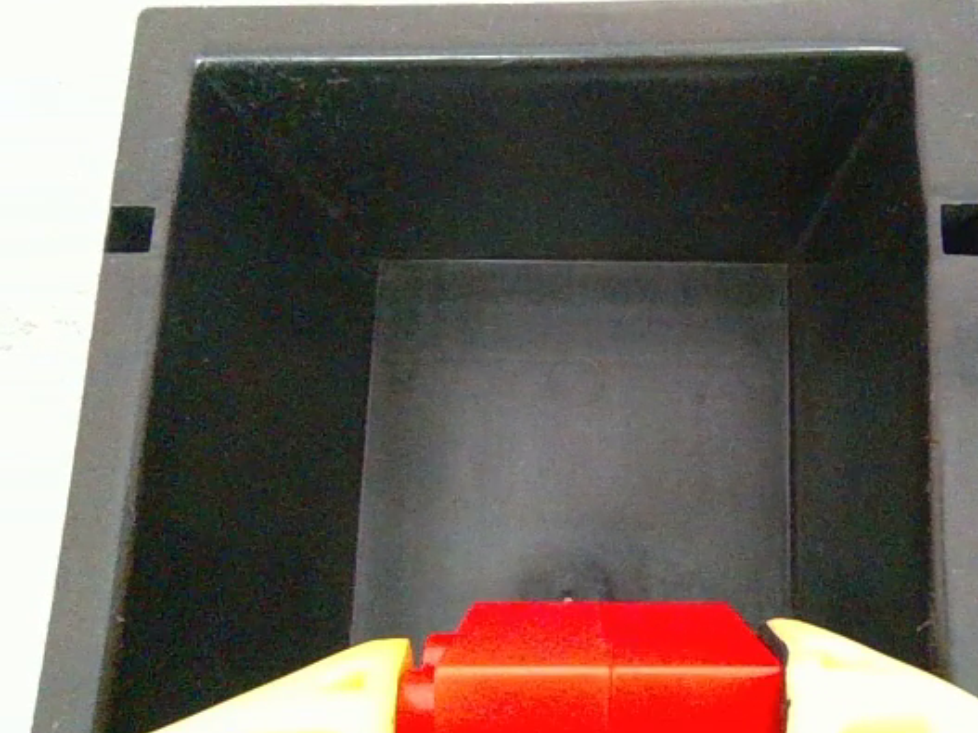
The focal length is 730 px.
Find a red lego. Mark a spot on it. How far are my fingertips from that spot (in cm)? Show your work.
Where the fingertips would meet: at (594, 676), depth ≈ 9.4 cm
Red lego: at (594, 711), depth ≈ 7.1 cm
Ahead = object depth - fingertip depth = 7.1 - 9.4 = -2.3 cm
Right of the fingertips ≈ 0.0 cm
Down from the fingertips ≈ -0.5 cm
Total distance = sqrt(ahead^2 + right^2 + down^2) = sqrt((-2.3)^2 + 0.0^2 + (-0.5)^2) = 2.4 cm
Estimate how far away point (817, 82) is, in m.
0.106
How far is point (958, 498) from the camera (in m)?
0.086
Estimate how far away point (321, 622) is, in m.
0.150
